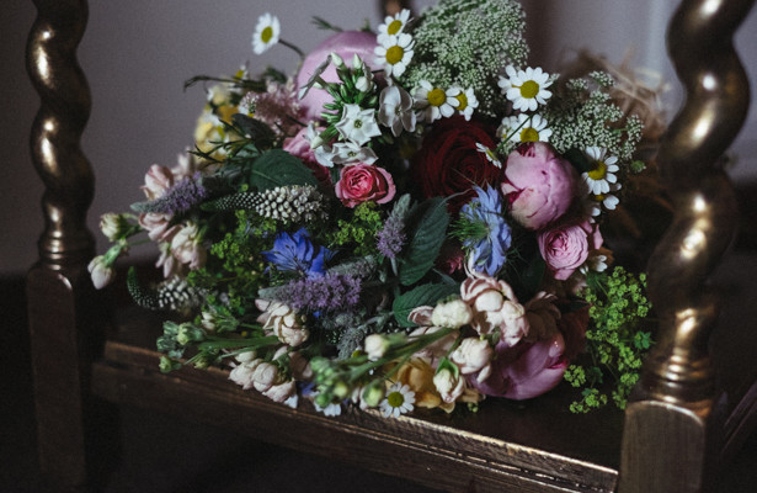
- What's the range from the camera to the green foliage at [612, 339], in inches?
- 28.7 inches
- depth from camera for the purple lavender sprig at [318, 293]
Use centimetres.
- 70.0 centimetres
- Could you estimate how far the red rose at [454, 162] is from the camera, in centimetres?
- 74.2 centimetres
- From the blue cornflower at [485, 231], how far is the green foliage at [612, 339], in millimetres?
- 118 millimetres
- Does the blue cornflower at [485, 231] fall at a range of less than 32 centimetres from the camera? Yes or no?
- No
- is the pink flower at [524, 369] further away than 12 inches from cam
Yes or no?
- Yes
